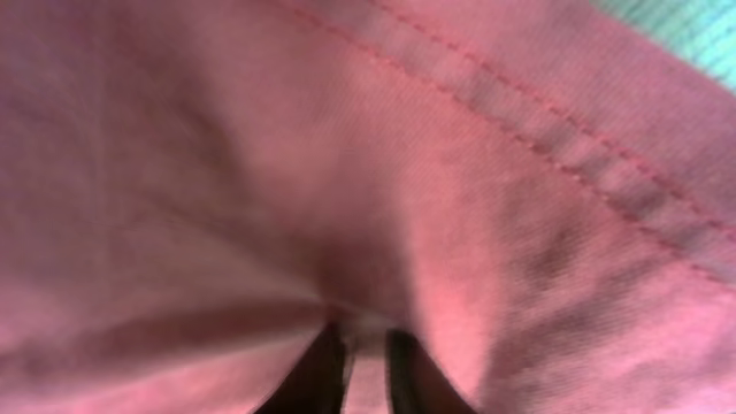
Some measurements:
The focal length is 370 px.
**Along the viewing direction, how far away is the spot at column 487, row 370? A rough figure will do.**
94 mm

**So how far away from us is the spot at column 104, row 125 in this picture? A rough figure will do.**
79 mm

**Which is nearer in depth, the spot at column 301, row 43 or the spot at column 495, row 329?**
the spot at column 301, row 43

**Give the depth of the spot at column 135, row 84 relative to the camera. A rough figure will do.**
73 mm

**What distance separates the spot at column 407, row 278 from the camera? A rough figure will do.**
83 mm

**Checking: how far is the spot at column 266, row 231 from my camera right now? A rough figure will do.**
85 mm

